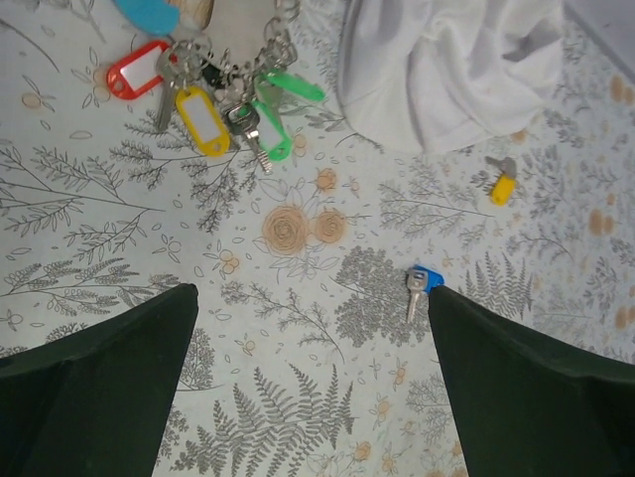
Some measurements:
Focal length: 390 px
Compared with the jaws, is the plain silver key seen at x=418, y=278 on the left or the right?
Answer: Right.
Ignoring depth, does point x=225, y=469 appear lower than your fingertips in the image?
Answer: Yes.
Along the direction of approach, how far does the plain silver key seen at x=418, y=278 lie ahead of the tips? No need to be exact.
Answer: About 13 cm.
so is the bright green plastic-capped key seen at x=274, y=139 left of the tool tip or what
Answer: Yes.
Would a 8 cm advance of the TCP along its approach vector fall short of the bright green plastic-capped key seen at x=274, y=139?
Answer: Yes.
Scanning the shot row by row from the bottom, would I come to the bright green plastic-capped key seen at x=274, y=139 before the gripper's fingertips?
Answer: No.
